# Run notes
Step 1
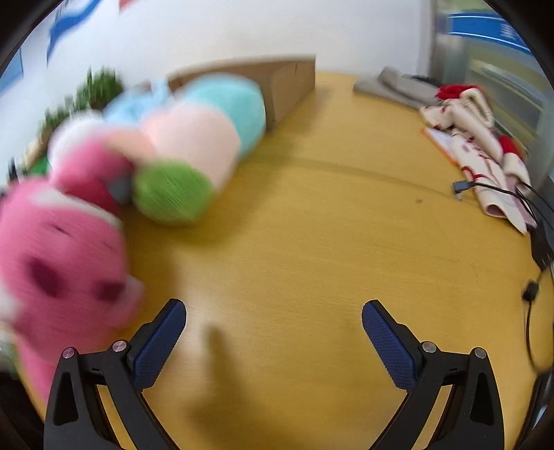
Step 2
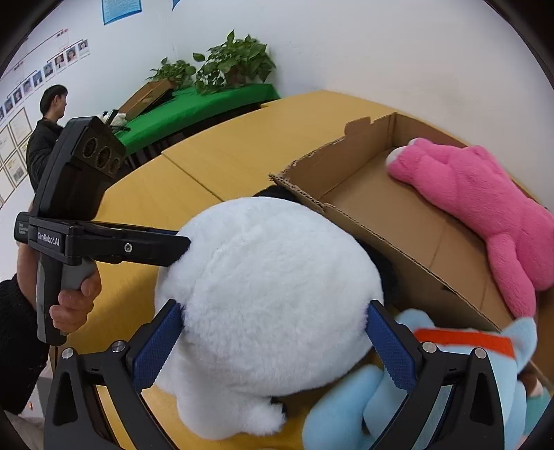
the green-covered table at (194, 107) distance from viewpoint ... 82.6 centimeters.
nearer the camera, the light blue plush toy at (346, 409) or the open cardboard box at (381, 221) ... The light blue plush toy.
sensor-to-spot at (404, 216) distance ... 25.1 centimeters.
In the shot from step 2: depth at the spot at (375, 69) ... 56.6 centimeters.
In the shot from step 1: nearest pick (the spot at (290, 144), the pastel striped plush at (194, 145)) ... The pastel striped plush at (194, 145).
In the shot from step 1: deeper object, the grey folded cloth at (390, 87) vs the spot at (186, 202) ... The grey folded cloth at (390, 87).
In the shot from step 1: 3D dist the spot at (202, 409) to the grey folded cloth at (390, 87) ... 70.4 centimeters.
